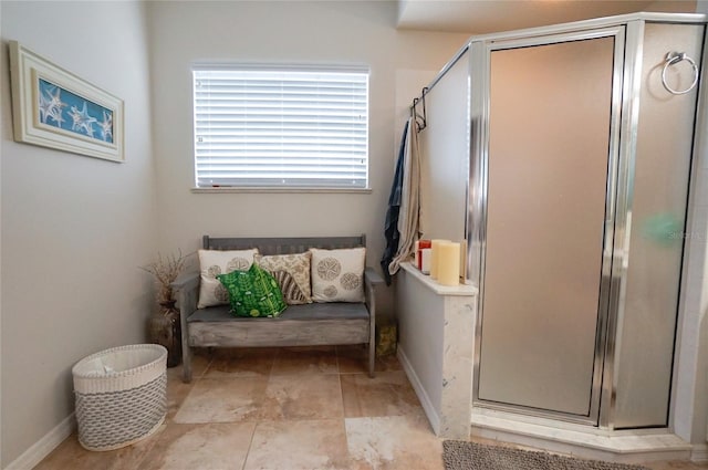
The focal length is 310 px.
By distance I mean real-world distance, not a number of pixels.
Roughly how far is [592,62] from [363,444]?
2.03 meters

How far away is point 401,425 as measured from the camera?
5.21ft

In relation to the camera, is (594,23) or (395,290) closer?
(594,23)

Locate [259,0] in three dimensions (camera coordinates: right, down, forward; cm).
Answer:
(-71, -177, 232)

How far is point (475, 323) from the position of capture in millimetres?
1496

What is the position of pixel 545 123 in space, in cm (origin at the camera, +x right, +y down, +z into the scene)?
(89, -52, 143)

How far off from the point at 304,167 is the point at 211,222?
0.86m

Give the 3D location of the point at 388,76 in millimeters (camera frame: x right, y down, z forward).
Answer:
(274, -1245, 2422)

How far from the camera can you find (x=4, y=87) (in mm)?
1260

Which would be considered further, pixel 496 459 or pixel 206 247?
pixel 206 247

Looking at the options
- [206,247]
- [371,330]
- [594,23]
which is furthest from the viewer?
[206,247]

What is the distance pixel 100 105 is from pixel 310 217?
145cm

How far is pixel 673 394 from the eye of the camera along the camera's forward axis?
1451 millimetres

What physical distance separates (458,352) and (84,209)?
82.0 inches

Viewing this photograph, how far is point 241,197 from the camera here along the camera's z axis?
96.2 inches

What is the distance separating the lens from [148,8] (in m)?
2.29

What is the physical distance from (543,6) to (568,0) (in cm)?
15

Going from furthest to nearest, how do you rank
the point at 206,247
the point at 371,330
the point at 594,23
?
the point at 206,247
the point at 371,330
the point at 594,23

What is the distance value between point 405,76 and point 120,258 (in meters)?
2.40

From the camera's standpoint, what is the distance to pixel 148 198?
2.30m

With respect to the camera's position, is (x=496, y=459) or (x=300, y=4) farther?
(x=300, y=4)

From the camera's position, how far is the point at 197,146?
7.96 feet

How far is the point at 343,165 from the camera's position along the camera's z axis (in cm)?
250
